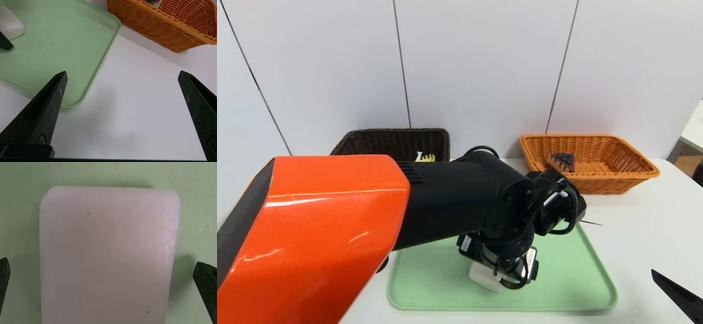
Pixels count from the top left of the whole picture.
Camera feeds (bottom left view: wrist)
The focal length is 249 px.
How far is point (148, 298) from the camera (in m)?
0.108
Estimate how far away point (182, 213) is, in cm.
12.1
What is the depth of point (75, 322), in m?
0.115
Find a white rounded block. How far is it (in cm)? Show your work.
Position in the image: (105, 275)
Opposite edges: (40, 272), (170, 276)
Size in the image = √((170 - 40)² + (276 - 272)²) = 130 px
True size ≈ 5.7 cm
Distance = focal length · true size / size in the image = 249 · 5.7 / 130 = 10.9 cm
